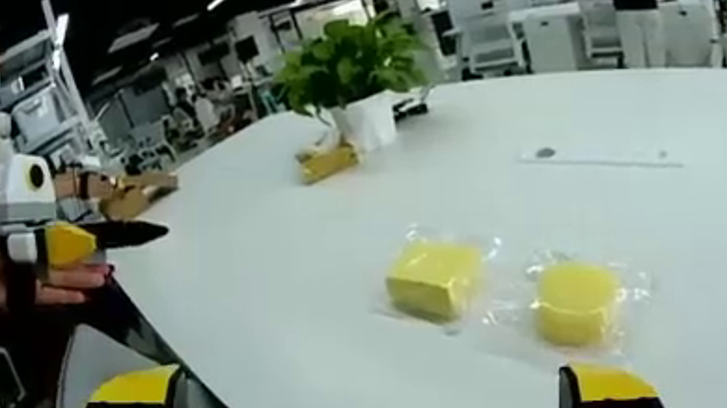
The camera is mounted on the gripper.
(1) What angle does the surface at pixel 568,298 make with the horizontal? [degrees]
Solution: 4
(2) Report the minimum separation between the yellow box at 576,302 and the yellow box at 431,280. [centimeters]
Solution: 8
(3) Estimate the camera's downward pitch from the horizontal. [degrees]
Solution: 25
